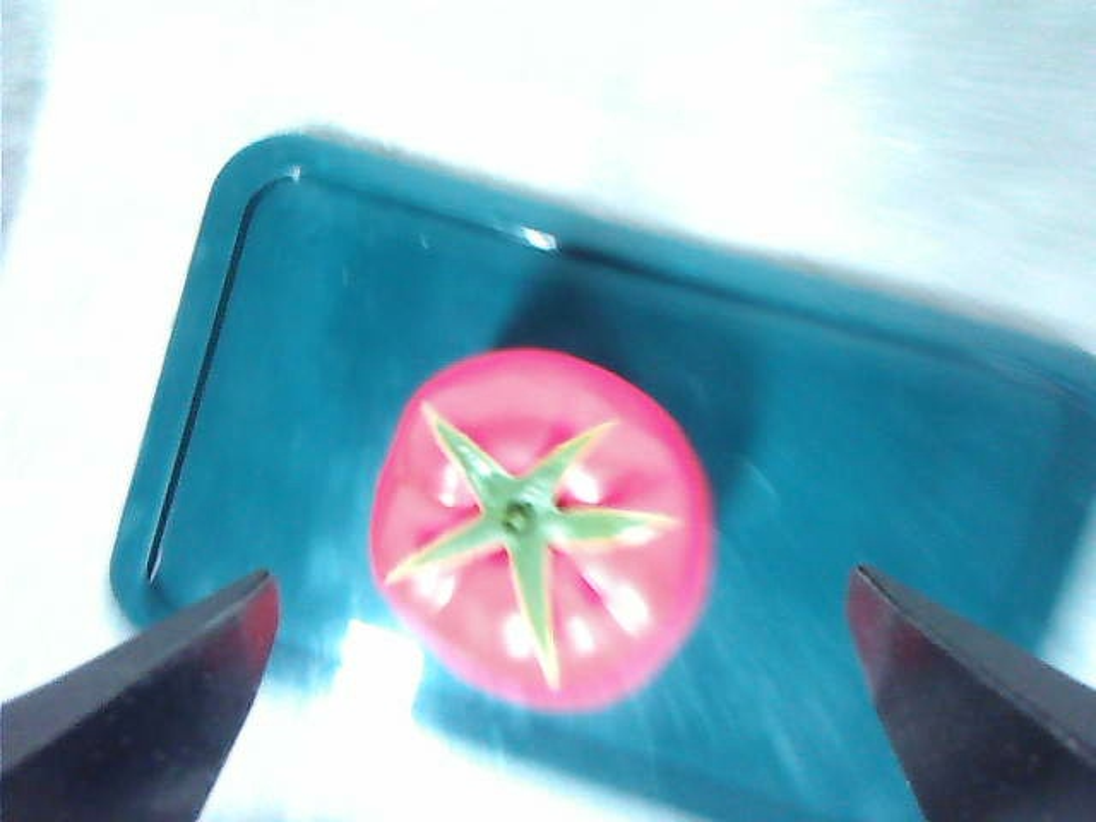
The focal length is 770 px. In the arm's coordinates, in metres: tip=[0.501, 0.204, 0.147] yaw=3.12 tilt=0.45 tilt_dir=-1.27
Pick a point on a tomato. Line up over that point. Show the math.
Tomato: at (542, 530)
Going straight down, the gripper lands at: (589, 565)
Offset right in the image ≈ -0.010 m
Offset up in the image ≈ 0.007 m
Image right, in the arm's axes = (cos(yaw), sin(yaw)) = (cos(3.12), sin(3.12)) = (-1.000, 0.022)
Image up, in the arm's axes = (-sin(yaw), cos(yaw)) = (-0.022, -1.000)
Move = offset right × image right + offset up × image up = -0.010 × (-1.000, 0.022) + 0.007 × (-0.022, -1.000) = (0.010, -0.007) m
Goal = tip + move = (0.501, 0.204) + (0.010, -0.007) = (0.511, 0.197) m
Distance to move = √(0.010² + (-0.007)²) = 0.012 m
Lined up before moving (within 0.02 m)? 0.012 < 0.02, so yes
